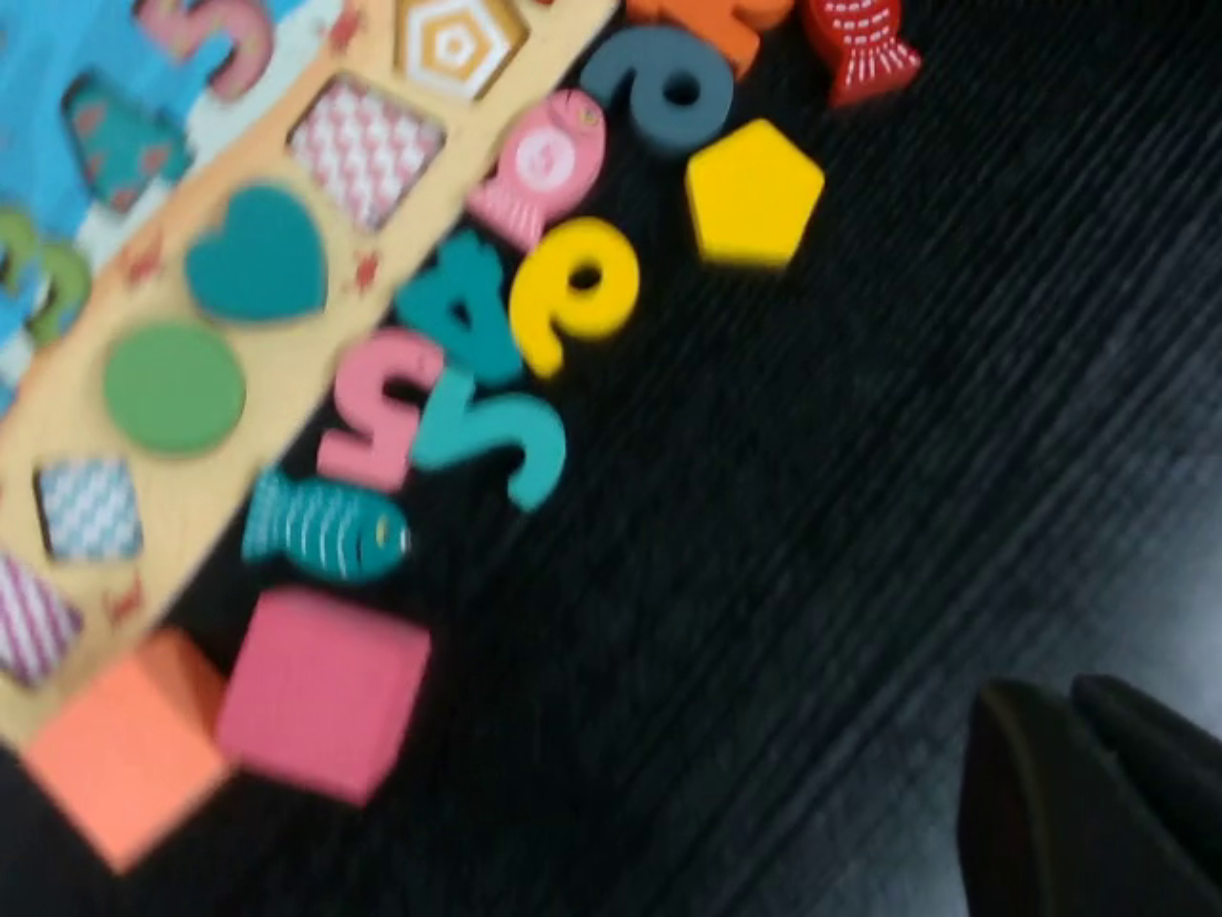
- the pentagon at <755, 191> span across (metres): 0.033
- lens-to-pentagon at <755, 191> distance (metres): 0.295
